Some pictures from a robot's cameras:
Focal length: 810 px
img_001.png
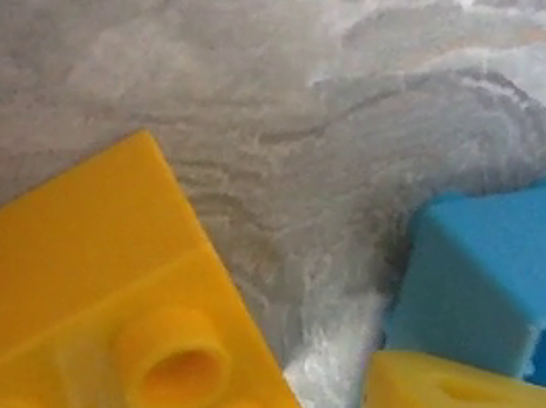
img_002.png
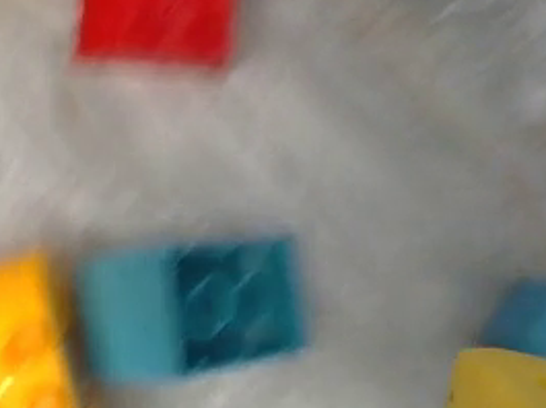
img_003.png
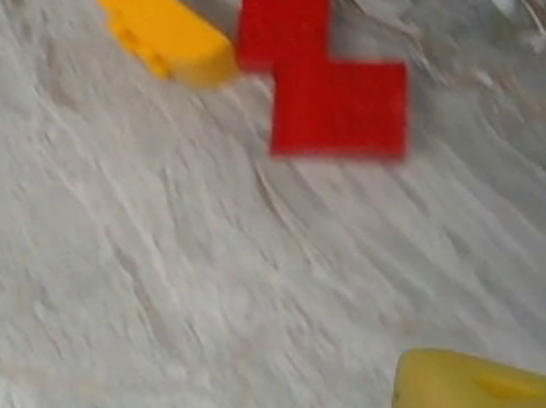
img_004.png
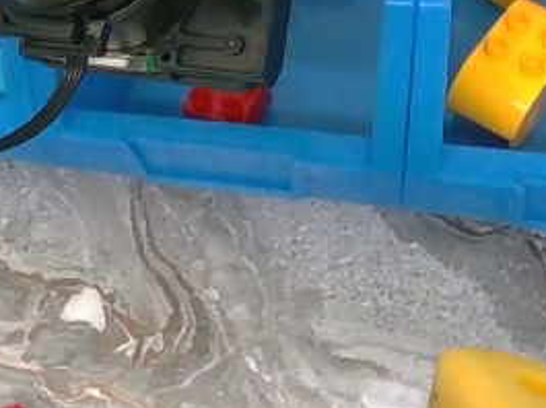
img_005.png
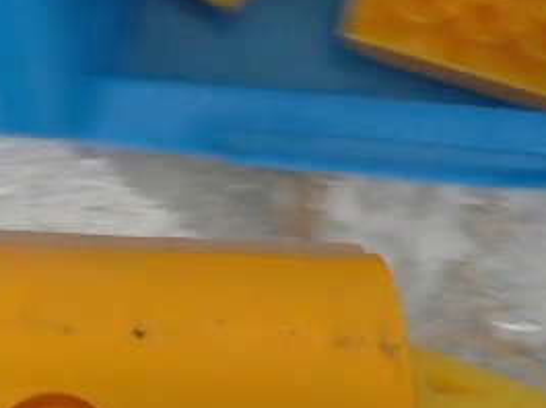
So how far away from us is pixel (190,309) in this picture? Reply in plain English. 2.9 in from the camera.
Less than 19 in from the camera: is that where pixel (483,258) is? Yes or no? yes
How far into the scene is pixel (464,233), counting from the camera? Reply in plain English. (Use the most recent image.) About 9.1 in.
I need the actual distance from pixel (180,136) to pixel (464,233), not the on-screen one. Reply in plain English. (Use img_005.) About 3.7 in apart.
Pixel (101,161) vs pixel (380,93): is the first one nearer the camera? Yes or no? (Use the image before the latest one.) no
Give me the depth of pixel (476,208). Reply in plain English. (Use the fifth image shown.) It's roughly 9.1 in from the lens.
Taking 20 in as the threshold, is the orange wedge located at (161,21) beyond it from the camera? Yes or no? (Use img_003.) no
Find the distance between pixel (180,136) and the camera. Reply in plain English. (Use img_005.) It's roughly 6.7 in from the lens.
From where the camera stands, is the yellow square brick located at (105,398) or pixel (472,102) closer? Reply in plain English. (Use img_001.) That's the yellow square brick located at (105,398).
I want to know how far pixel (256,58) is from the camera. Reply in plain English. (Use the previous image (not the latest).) It's 9.4 in away.
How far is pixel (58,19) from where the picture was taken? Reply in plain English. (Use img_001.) Depth: 2.7 in.
